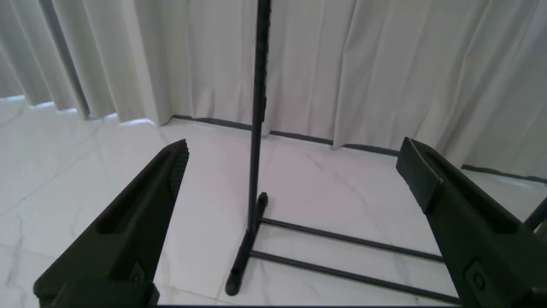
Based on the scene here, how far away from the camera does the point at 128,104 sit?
144.4 cm

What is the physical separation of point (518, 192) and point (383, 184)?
2.102 feet

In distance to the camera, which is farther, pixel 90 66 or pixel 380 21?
pixel 90 66

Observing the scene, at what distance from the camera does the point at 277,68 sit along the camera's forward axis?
4.379 ft

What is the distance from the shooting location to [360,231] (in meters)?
1.015

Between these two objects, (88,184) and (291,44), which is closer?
(88,184)

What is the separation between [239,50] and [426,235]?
1.113 meters

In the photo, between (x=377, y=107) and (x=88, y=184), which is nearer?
(x=88, y=184)

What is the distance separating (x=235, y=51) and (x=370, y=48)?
618mm

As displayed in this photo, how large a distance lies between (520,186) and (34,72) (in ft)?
8.139

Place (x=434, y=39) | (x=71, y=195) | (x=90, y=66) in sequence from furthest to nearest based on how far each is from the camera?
1. (x=90, y=66)
2. (x=434, y=39)
3. (x=71, y=195)

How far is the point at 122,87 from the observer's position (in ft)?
4.550

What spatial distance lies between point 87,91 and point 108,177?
546mm

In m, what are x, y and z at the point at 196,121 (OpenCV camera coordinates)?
(-0.418, -0.185, 1.547)

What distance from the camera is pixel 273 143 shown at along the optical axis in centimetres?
144.3

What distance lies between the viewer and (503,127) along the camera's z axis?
4.045 ft

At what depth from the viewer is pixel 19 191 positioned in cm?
103.0

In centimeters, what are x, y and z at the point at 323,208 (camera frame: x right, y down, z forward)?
(20.4, 20.8, 109.4)

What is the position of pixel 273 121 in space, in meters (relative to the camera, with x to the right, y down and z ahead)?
(0.008, -0.173, 1.449)

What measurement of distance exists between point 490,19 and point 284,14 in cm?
79.7

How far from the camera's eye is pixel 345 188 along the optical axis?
1.200 metres

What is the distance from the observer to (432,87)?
1.251 meters

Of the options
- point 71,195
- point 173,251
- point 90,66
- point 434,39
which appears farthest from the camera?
point 90,66
